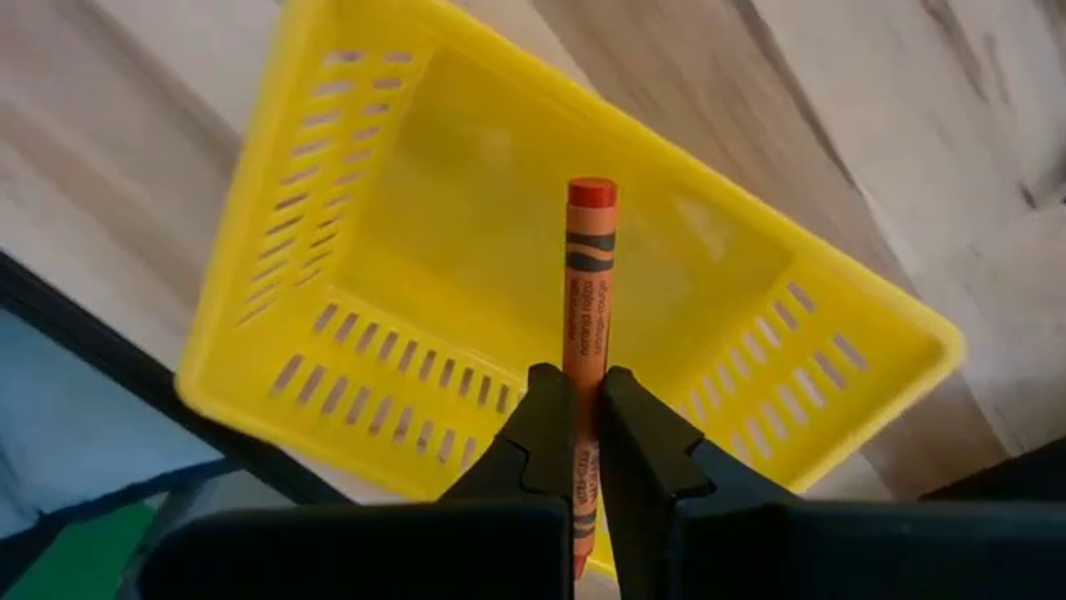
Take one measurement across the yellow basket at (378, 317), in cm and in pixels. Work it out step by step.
True size: about 15.4 cm
Edge pixels: (237, 174), (875, 431)
Size in the image = sqrt((875 - 237)^2 + (431 - 174)^2) = 688 px
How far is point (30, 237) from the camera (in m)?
0.177
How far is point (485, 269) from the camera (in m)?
0.176
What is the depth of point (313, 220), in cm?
14.1
